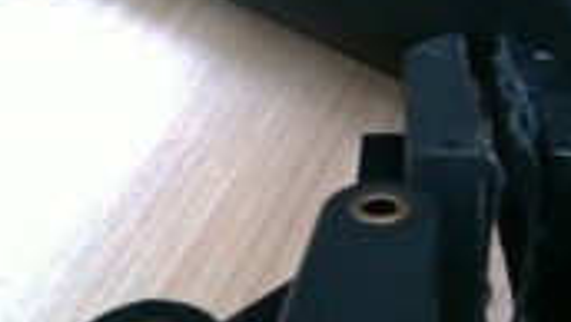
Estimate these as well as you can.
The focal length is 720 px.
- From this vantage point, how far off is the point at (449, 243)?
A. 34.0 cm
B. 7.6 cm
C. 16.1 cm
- B
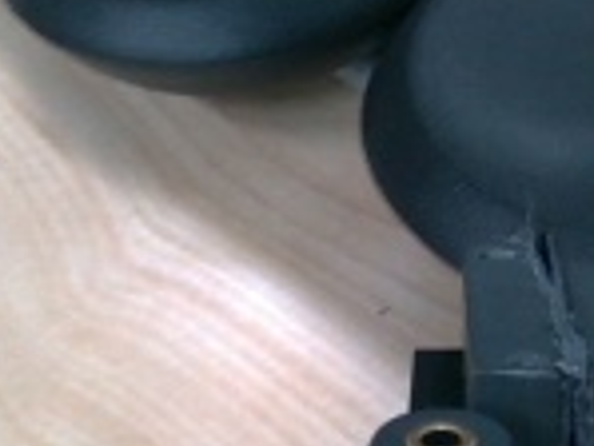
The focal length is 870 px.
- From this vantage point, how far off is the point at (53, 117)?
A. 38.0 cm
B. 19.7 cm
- B
